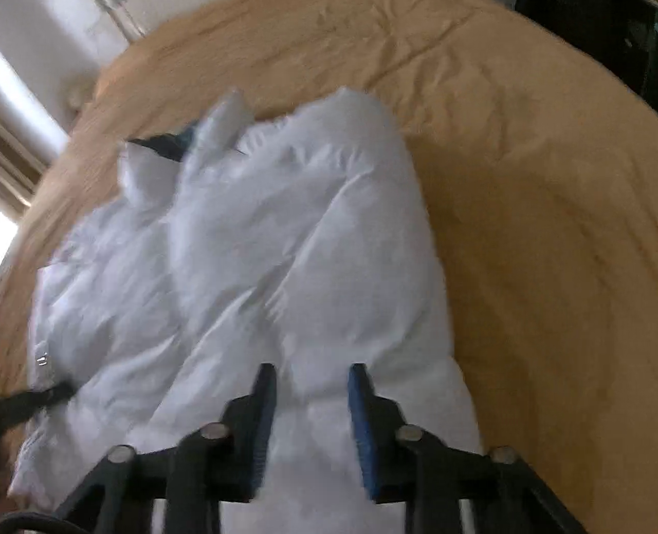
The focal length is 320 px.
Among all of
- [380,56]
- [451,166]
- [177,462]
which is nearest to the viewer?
[177,462]

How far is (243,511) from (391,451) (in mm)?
125

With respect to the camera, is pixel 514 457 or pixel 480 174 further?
pixel 480 174

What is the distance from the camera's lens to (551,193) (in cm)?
24.4

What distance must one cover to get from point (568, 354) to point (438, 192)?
0.177 metres

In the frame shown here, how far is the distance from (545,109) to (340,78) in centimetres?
30.1

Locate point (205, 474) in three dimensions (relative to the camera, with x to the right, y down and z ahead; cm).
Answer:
(-2.9, 4.9, 5.9)

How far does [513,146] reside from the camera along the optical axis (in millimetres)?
280

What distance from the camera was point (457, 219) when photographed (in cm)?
25.3

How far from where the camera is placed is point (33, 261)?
42.1cm

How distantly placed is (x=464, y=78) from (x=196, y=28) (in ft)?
3.412

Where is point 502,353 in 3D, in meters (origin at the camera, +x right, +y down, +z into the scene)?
(0.125, 0.059, 0.194)

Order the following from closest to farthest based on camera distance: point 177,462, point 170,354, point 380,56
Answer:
1. point 177,462
2. point 170,354
3. point 380,56

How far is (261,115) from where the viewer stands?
0.419 m

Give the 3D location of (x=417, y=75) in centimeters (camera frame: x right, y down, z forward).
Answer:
(13.2, -28.0, 38.5)

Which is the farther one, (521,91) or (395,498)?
(521,91)

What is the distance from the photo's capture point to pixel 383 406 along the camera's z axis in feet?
0.300

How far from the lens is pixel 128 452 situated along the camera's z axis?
63 millimetres

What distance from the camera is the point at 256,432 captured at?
7.9 centimetres

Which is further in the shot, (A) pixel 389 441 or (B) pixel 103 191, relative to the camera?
(B) pixel 103 191

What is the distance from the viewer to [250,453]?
0.071 meters

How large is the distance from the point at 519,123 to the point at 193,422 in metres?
0.430

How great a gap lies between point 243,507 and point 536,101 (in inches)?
20.28
